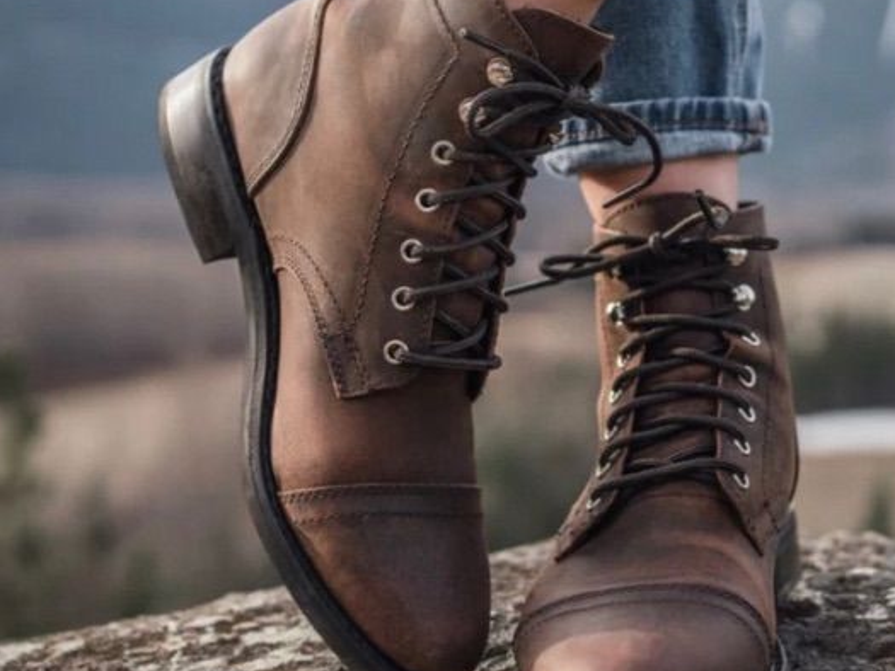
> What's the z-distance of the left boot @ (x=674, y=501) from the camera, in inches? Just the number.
32.2
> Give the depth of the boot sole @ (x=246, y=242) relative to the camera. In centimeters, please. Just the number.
86.4
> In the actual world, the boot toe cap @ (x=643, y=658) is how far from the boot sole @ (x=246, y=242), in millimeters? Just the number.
244
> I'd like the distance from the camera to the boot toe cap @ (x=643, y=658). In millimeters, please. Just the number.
741
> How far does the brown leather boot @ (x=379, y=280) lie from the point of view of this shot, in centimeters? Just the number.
81.4
